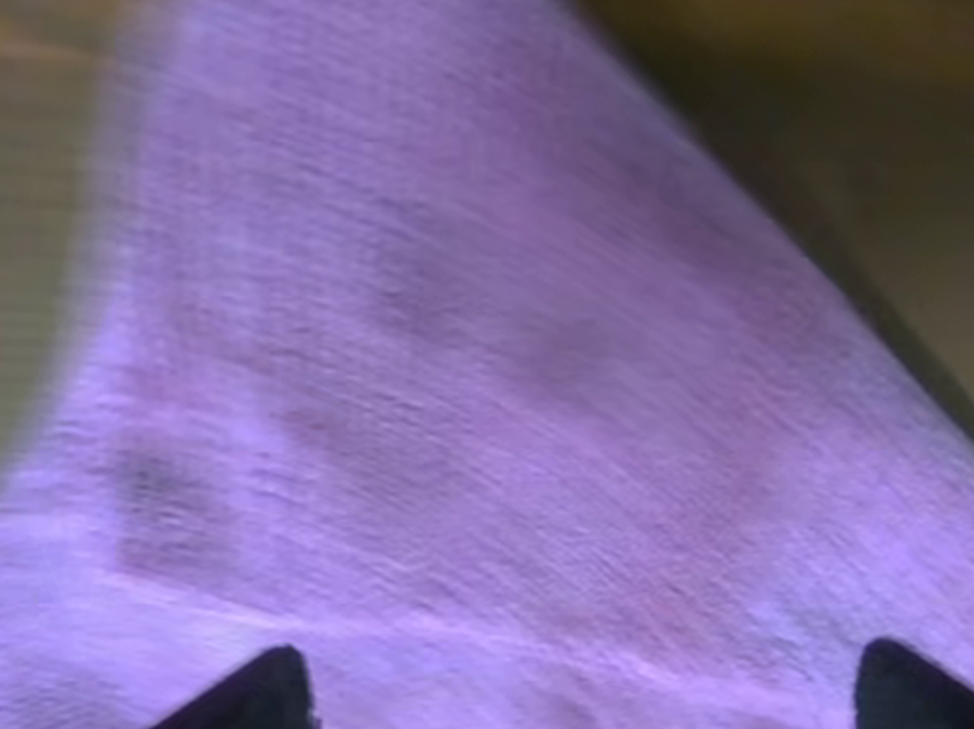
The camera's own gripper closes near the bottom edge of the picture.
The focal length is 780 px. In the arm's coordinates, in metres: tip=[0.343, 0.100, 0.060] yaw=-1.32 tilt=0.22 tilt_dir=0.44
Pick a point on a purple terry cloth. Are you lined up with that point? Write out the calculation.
Purple terry cloth: pixel (484, 434)
Where the gripper would land: (585, 512)
Error right in the image ≈ -0.021 m
Error up in the image ≈ 0.016 m
Image right, in the arm's axes = (cos(yaw), sin(yaw)) = (cos(-1.32), sin(-1.32)) = (0.248, -0.969)
Image up, in the arm's axes = (-sin(yaw), cos(yaw)) = (0.969, 0.248)
Move = error right × image right + error up × image up = -0.021 × (0.248, -0.969) + 0.016 × (0.969, 0.248) = (0.010, 0.024) m
Goal = tip + move = (0.343, 0.100) + (0.010, 0.024) = (0.353, 0.124) m
Distance to move = √(0.010² + 0.024²) = 0.026 m
Lined up (within 0.02 m)? 0.026 ≥ 0.02, so no
